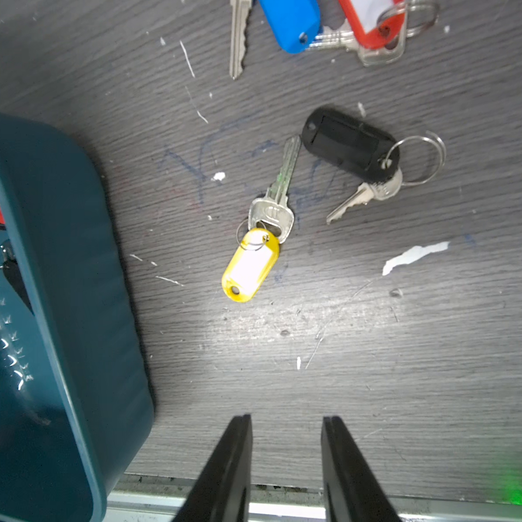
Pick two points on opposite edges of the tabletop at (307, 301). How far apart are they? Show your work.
Real size ≈ 25.6 cm
Opposite edges: (307, 52), (307, 486)
Apparent size = 486 - 52 = 434 px
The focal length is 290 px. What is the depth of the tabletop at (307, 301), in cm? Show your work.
Distance from the camera = focal length × real size / apparent size = 290 × 25.6 / 434 = 17.1 cm
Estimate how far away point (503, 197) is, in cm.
13.3
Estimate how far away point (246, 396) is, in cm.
20.6
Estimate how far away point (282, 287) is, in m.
0.175
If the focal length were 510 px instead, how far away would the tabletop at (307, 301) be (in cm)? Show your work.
Distance from the camera = focal length × real size / apparent size = 510 × 25.6 / 434 = 30.1 cm
